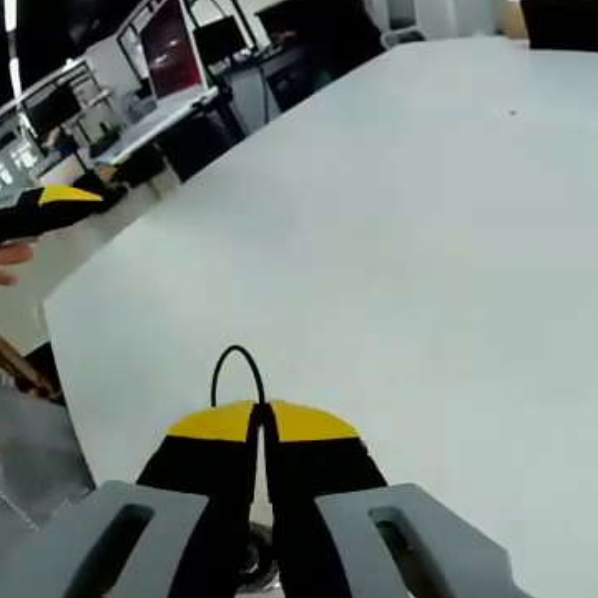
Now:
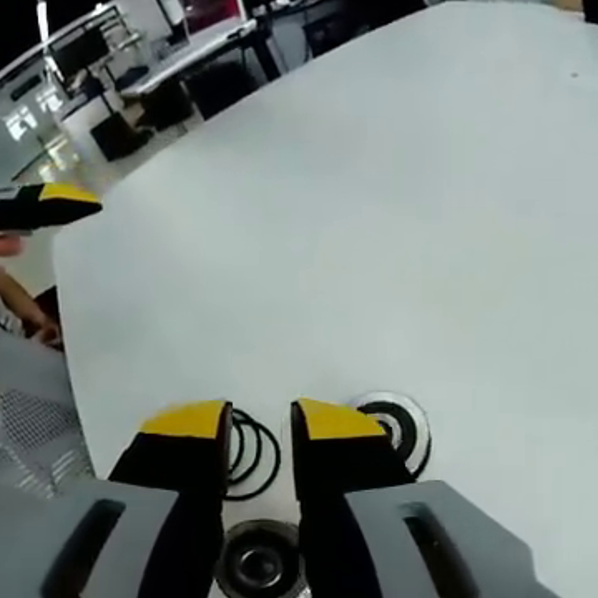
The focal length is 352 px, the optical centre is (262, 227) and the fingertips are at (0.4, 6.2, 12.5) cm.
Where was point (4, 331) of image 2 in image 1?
out of view
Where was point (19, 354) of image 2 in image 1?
[17, 405]
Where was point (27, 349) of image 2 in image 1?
[25, 401]
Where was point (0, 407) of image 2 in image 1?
[1, 461]
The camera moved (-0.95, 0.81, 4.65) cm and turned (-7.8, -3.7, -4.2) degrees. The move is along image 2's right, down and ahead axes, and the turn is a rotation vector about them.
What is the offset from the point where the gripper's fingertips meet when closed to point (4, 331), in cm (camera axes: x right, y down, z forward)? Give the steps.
In image 1: out of view, so can't triangulate
Depth by eye ≈ 23.1 cm
Right of the camera ≈ -22.0 cm
Down from the camera ≈ 8.9 cm
From the fingertips = (right, down, depth) − fingertips = (-22.0, 8.9, 23.1) − (0.4, 6.2, 12.5) = (-22.4, 2.7, 10.6) cm
Is that point where the fingertips would close? no
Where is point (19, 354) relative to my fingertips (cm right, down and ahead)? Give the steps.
In image 1: (17, 405)
Lens distortion: too large to triangulate
Depth by eye ≈ 22.5 cm
Right of the camera ≈ -20.0 cm
Down from the camera ≈ 10.5 cm
From the fingertips = (right, down, depth) − fingertips = (-20.0, 10.5, 22.5) − (0.4, 6.2, 12.5) = (-20.4, 4.3, 10.0) cm
Is that point where the fingertips would close? no
